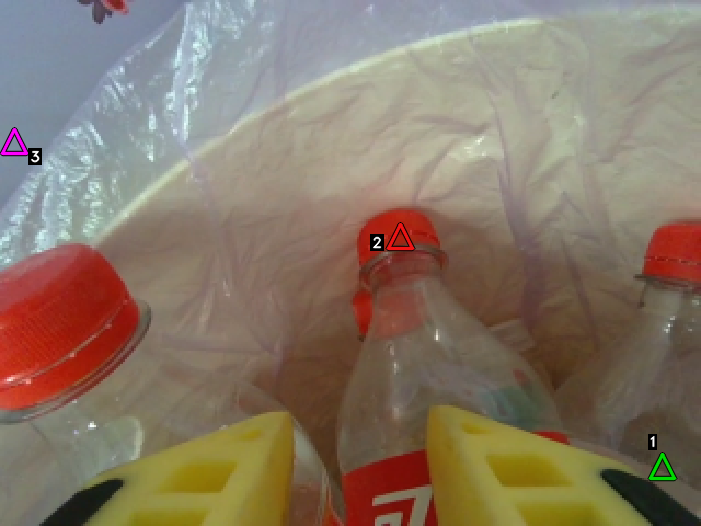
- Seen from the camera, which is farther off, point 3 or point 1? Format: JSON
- {"result": "point 3"}
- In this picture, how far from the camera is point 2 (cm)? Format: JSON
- {"result_cm": 14}
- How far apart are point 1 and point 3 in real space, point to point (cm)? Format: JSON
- {"result_cm": 69}
